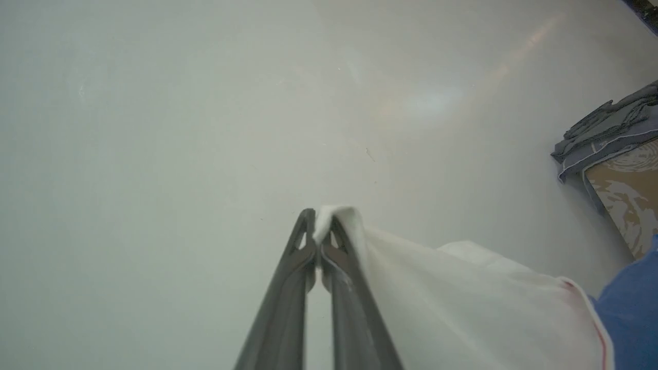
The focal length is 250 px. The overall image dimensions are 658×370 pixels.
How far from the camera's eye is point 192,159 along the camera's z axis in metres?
0.520

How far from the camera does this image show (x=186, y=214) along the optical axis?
18.99 inches

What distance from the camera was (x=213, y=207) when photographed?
1.648 feet

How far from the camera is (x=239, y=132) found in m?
0.570

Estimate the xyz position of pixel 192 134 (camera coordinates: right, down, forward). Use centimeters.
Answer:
(-28.5, -9.2, 53.6)

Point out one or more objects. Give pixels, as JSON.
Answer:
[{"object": "brown patterned board", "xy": [627, 196]}]

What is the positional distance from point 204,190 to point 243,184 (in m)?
0.076

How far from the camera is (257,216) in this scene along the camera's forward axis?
0.522m

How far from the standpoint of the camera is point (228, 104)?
58.5 centimetres

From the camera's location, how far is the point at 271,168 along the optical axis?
56.6cm

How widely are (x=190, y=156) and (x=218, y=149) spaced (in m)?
0.056

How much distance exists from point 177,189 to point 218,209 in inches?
3.43

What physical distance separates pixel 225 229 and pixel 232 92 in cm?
32.0

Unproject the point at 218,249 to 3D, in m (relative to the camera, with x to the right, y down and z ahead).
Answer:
(-0.206, 0.137, 0.482)

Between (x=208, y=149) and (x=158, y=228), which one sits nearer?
(x=158, y=228)

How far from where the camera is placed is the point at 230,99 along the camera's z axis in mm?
589
